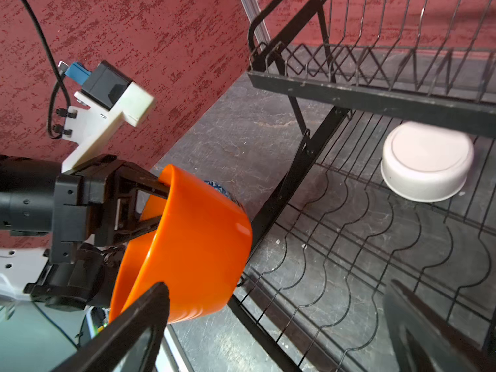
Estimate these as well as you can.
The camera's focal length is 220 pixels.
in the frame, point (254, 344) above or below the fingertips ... below
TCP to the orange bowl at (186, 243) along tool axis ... 43 mm
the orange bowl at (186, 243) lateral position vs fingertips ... left 55 mm
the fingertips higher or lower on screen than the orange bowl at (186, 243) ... lower
